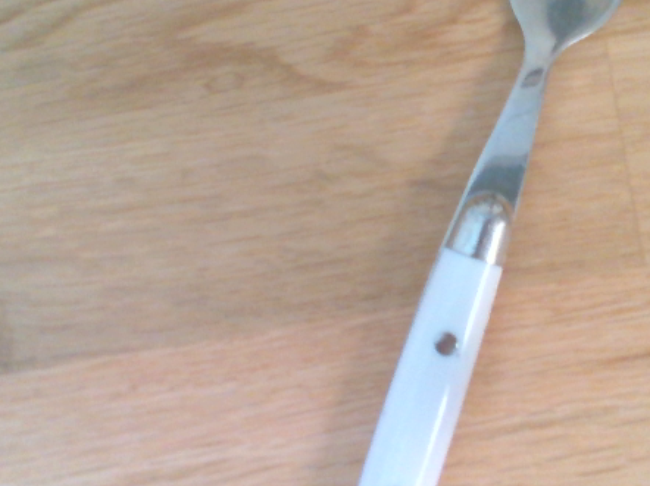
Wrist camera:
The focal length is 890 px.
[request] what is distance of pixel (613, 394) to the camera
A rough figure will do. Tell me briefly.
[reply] 8 inches from the camera.
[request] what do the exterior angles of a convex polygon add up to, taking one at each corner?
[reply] they always add up to 360 degrees.
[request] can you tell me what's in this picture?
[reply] a piece of metal cutlery with a glossy white handle is lying on a light wood surface, with its top end cut off by the edge of the photo.
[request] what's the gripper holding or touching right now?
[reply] nothing that i can see
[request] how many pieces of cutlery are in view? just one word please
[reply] one
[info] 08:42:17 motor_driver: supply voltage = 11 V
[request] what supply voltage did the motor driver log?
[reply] it logged a supply voltage of 11 V.
